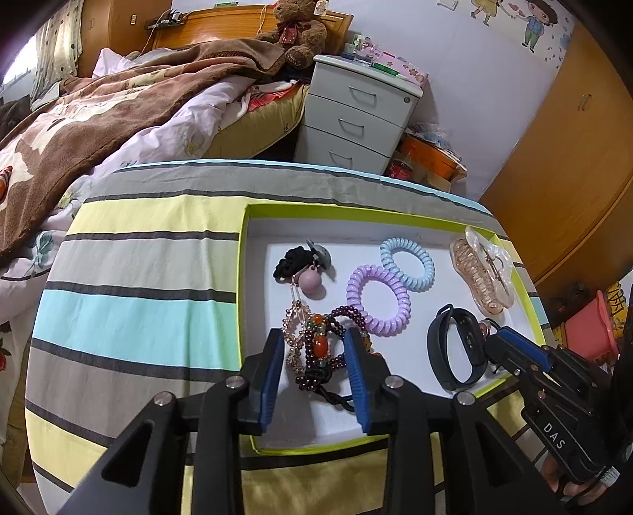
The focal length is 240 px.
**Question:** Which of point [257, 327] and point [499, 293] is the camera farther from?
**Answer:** Point [499, 293]

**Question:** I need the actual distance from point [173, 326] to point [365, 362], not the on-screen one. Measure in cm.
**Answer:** 11.6 centimetres

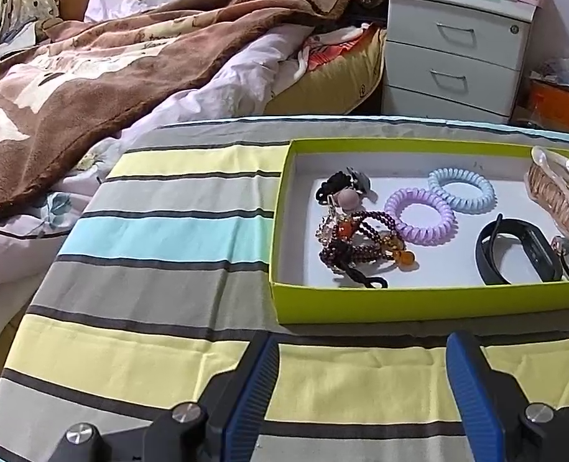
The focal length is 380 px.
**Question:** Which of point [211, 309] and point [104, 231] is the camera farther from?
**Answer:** Point [104, 231]

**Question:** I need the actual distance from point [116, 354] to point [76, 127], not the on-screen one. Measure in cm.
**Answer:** 48.3 centimetres

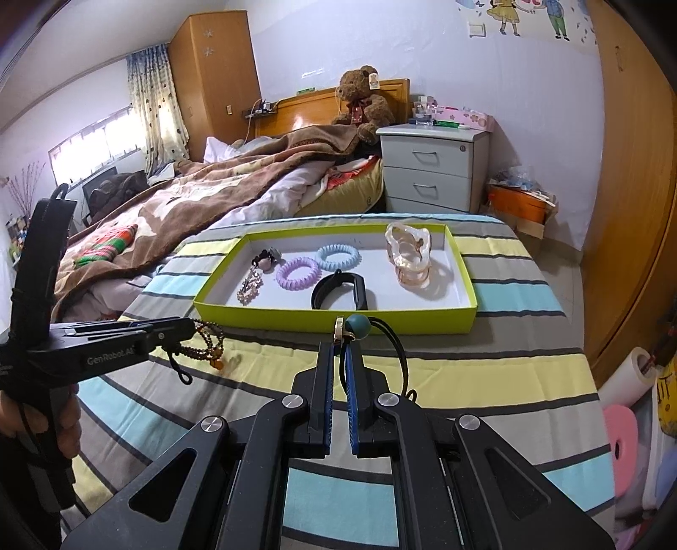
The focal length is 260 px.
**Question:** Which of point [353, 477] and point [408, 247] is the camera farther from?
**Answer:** Point [408, 247]

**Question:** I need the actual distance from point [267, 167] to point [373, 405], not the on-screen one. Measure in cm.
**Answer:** 112.9 centimetres

